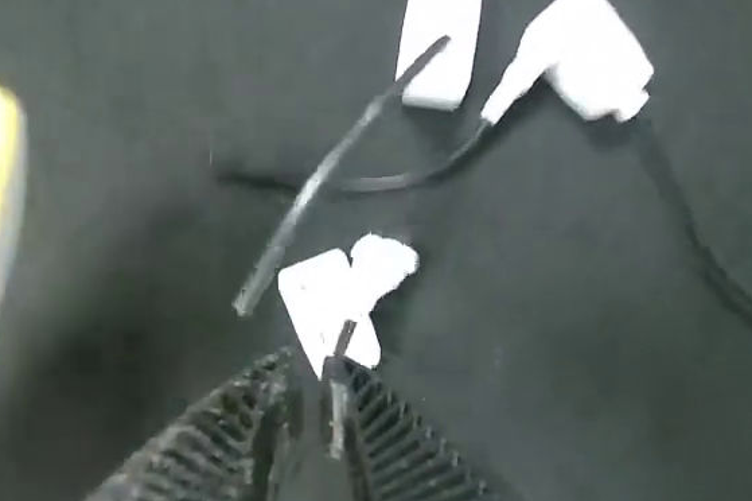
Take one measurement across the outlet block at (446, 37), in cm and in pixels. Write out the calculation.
Physical span ≈ 3.1 cm
Opposite edges: (401, 30), (477, 42)
Span in the image = sqrt((477 - 401)^2 + (42 - 30)^2) = 77 px
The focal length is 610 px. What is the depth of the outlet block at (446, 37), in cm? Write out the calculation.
Distance = focal length * physical span / span in the image = 610 * 3.1 / 77 = 24.6 cm
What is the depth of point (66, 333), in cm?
26.4
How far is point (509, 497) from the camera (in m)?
0.09
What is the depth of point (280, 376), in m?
0.12
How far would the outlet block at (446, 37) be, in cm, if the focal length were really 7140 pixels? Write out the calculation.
Distance = focal length * physical span / span in the image = 7140 * 3.1 / 77 = 287.5 cm
